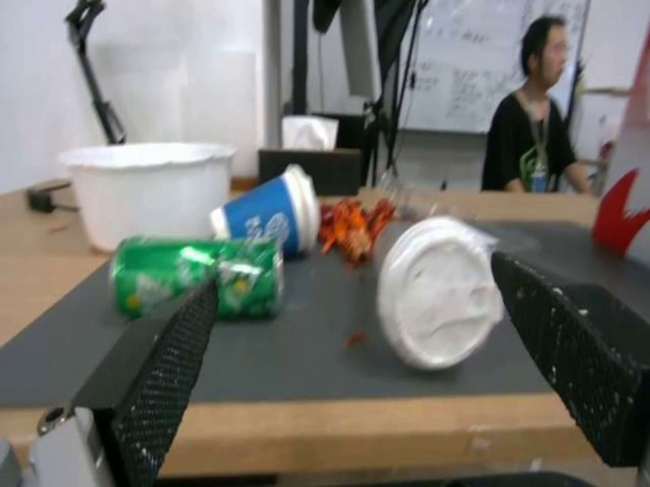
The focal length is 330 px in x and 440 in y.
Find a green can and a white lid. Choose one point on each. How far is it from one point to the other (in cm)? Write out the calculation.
Green can: pixel (152, 269), depth ≈ 27.6 cm
White lid: pixel (439, 296), depth ≈ 23.3 cm
Difference across the image ≈ 22.6 cm
Depth difference = 27.6 − 23.3 = 4.3 cm
Distance = √(difference across the image² + depth difference²) = √(22.6² + 4.3²) = 23.0 cm
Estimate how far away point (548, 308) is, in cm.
9.0
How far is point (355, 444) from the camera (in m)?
0.20
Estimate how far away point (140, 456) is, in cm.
7.3
